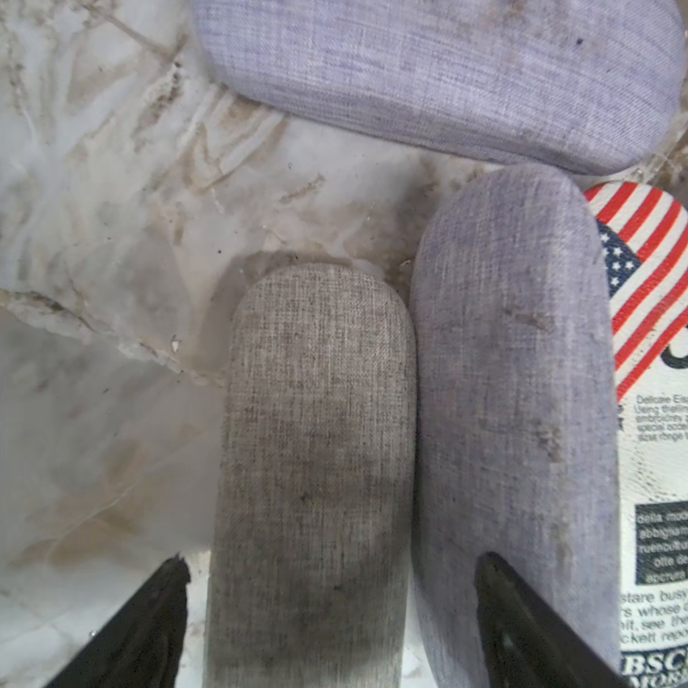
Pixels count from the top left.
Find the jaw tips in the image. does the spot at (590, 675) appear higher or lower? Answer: lower
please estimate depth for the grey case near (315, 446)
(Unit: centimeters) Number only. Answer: 10.6
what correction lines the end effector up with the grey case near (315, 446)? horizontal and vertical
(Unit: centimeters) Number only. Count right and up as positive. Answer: -0.4, +1.9
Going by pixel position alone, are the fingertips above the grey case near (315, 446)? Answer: no
